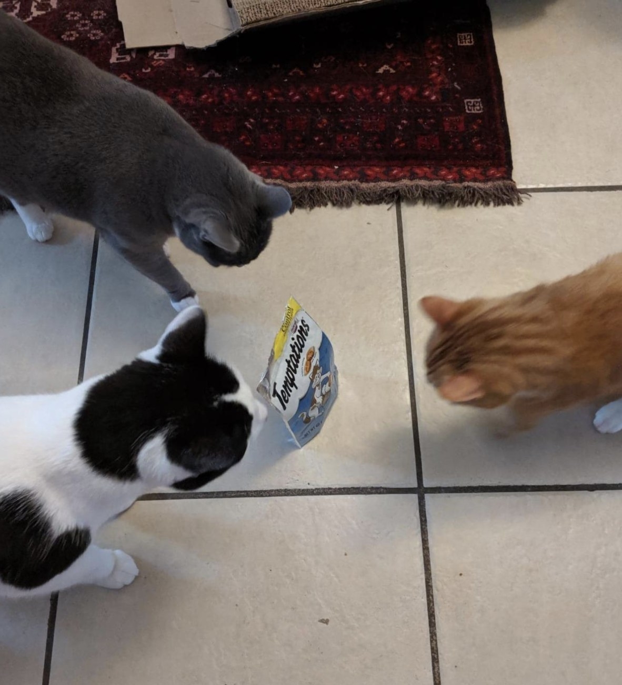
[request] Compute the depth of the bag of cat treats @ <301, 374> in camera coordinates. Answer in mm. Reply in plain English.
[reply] The camera is separated from the bag of cat treats @ <301, 374> by 866 millimeters.
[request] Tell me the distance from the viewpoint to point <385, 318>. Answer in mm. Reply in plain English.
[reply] The z-distance from the camera to point <385, 318> is 1028 millimeters.
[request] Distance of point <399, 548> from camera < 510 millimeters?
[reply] no
